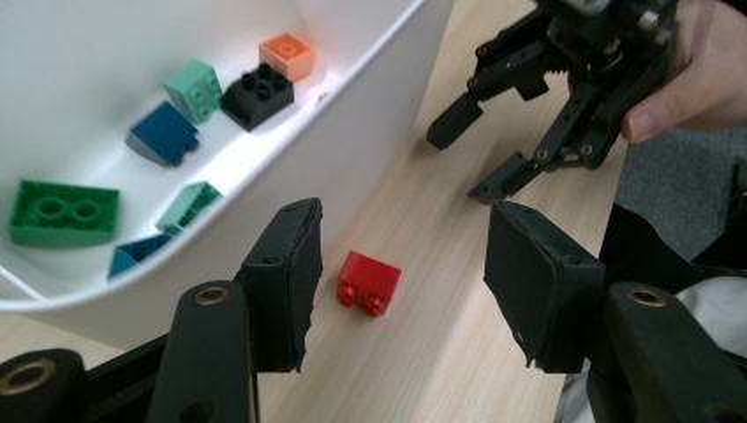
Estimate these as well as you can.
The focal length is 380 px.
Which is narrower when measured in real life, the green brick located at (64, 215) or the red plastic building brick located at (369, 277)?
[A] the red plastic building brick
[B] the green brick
A
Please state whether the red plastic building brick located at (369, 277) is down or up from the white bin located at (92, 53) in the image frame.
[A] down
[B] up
A
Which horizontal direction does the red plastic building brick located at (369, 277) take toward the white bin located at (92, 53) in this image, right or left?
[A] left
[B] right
A
